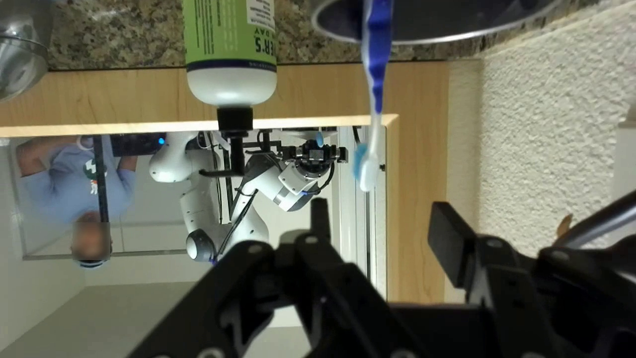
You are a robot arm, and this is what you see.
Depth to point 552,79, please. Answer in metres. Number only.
0.289

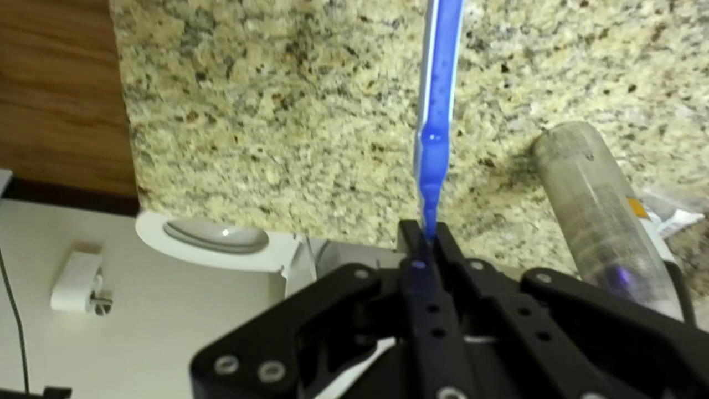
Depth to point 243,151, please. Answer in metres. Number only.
0.338

